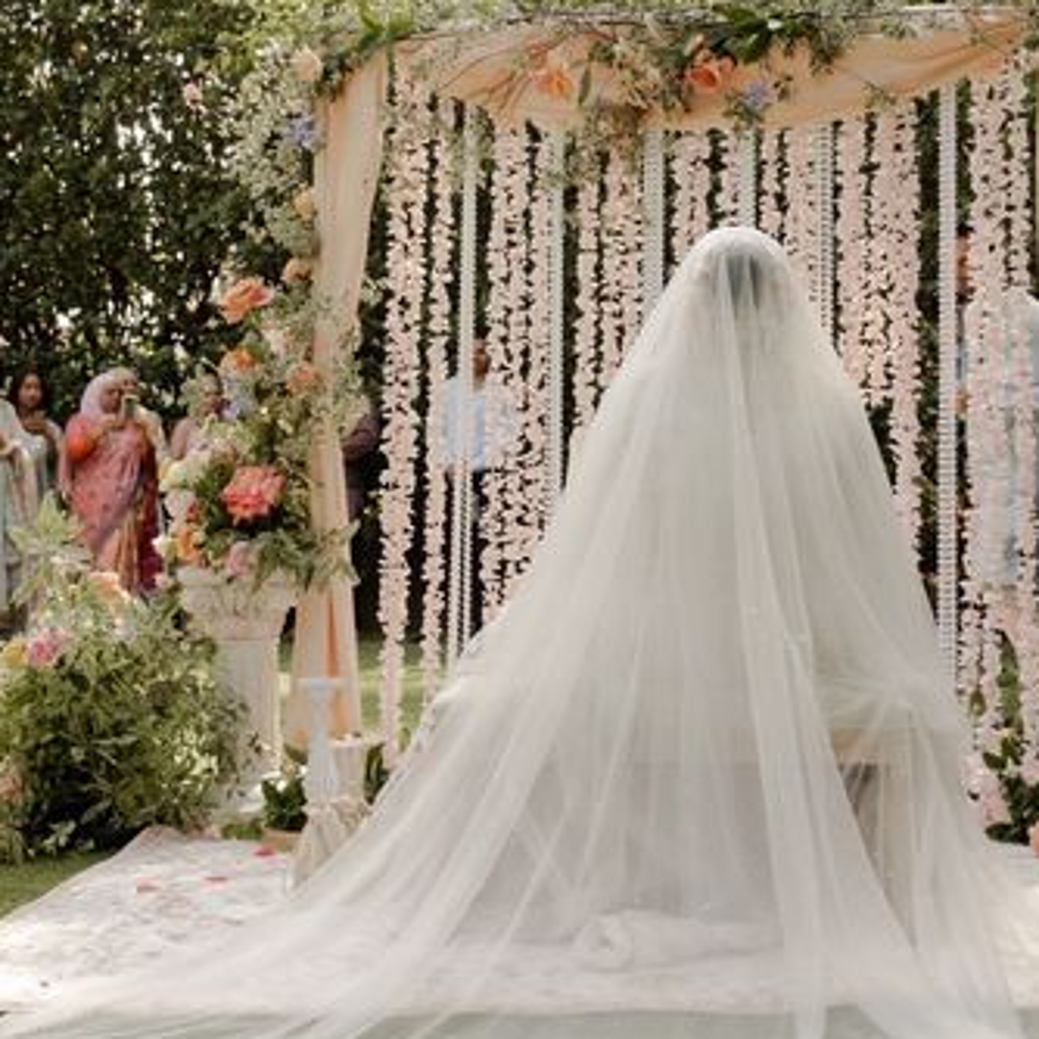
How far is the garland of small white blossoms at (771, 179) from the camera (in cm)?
680.1
